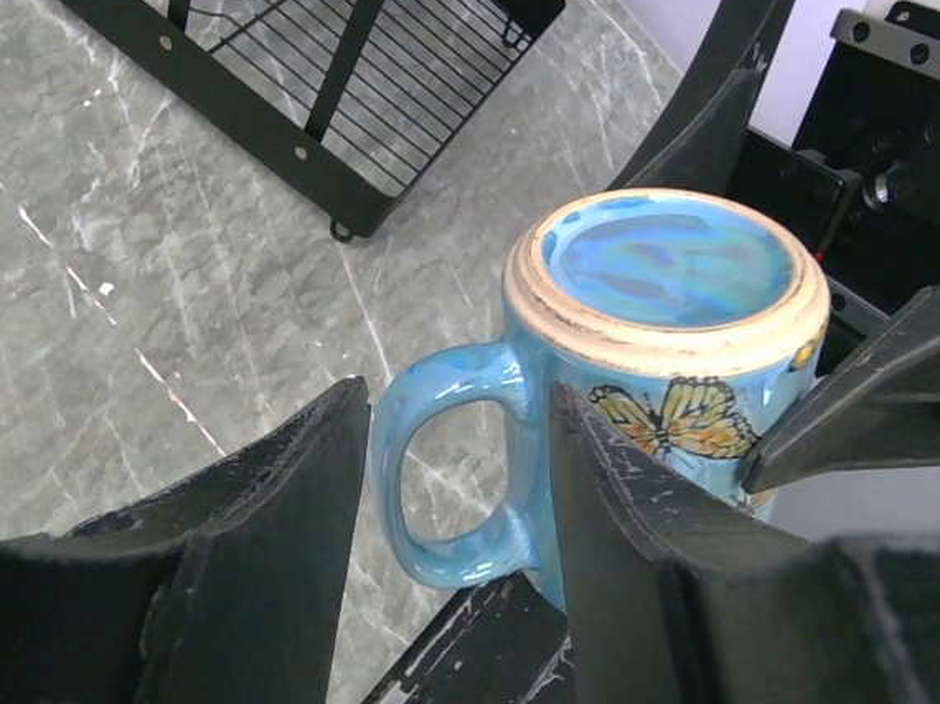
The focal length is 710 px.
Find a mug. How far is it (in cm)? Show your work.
Position in the image: (665, 290)
Opposite edges: (373, 494), (827, 289)
Span in pixels = √((827 - 373)² + (494 - 289)²) = 498 px
Real span ≈ 12.5 cm
Depth = focal length · real span / span in pixels = 710 · 12.5 / 498 = 17.8 cm
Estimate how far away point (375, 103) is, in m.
0.528
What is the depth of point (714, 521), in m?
0.077
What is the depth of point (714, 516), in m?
0.080
